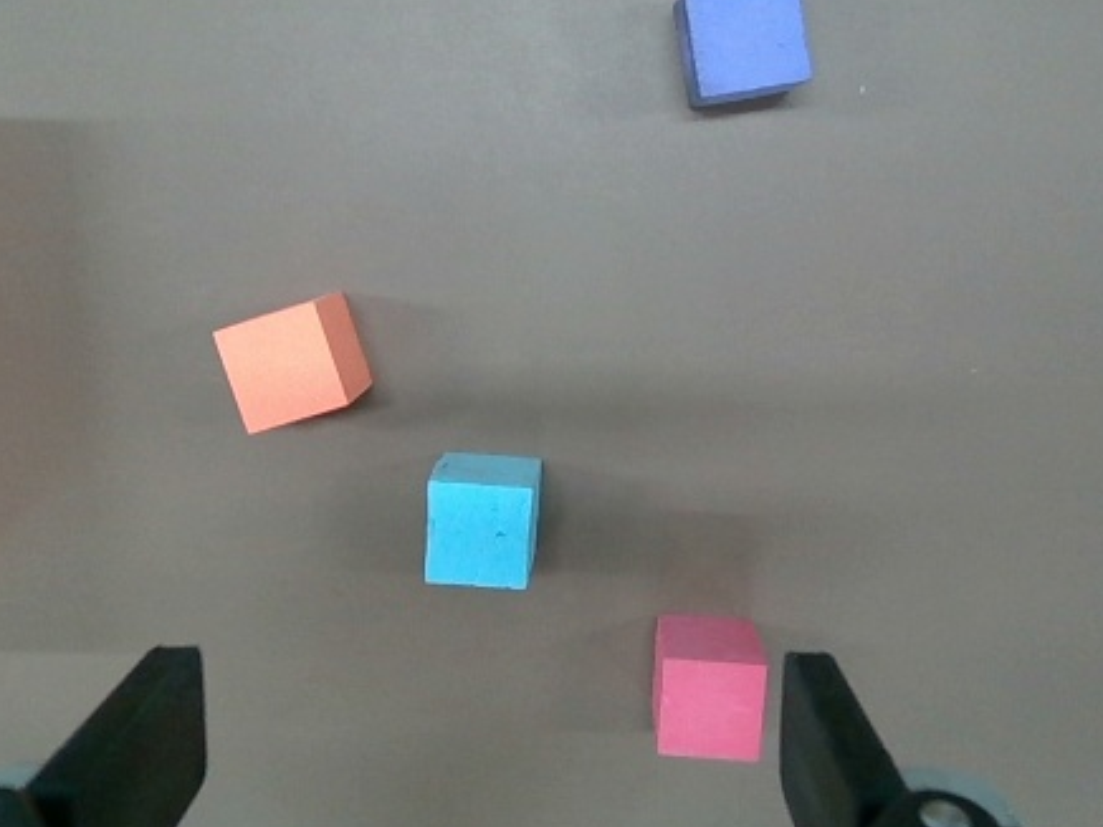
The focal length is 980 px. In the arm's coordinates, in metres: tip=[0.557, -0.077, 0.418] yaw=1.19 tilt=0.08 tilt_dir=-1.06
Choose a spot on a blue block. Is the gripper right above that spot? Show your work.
Blue block: pixel (481, 494)
Spot straight below the gripper: (576, 303)
Gap right in the image ≈ -0.051 m
Gap up in the image ≈ -0.095 m
Image right, in the arm's axes = (cos(yaw), sin(yaw)) = (cos(1.19), sin(1.19)) = (0.372, 0.928)
Image up, in the arm's axes = (-sin(yaw), cos(yaw)) = (-0.928, 0.372)
Move = gap right × image right + gap up × image up = -0.051 × (0.372, 0.928) + (-0.095) × (-0.928, 0.372) = (0.069, -0.083) m
New position = tip + move = (0.557, -0.077) + (0.069, -0.083) = (0.626, -0.160) m
Length of the move = √(0.069² + (-0.083)²) = 0.108 m
Lined up (within 0.02 m)? 0.108 ≥ 0.02, so no
